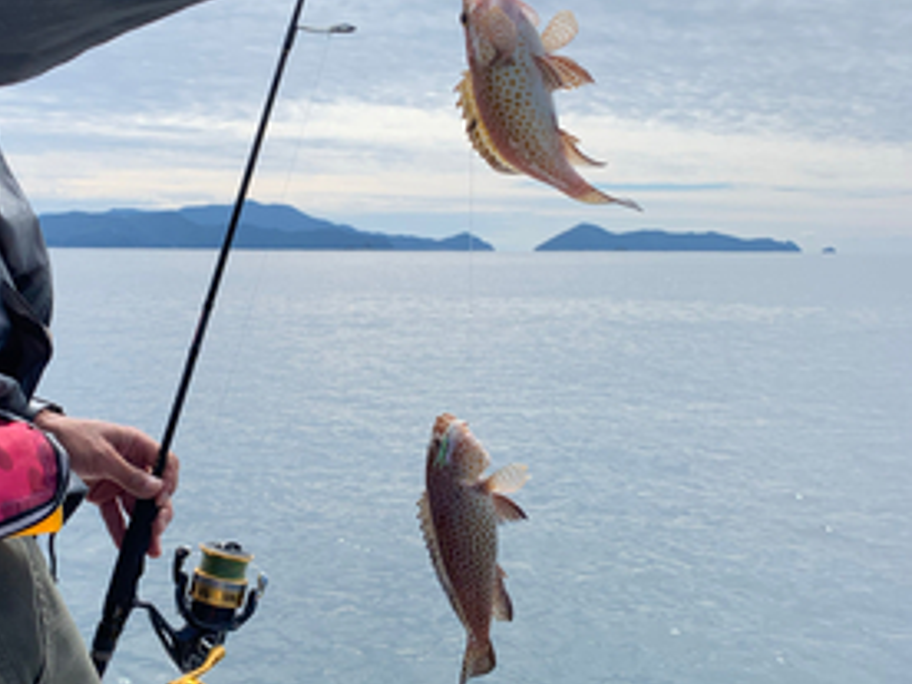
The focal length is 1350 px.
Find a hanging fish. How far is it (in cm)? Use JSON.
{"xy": [467, 533], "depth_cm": 92.8}
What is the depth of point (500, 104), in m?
0.831
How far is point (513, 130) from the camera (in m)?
0.832
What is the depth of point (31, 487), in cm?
75.7
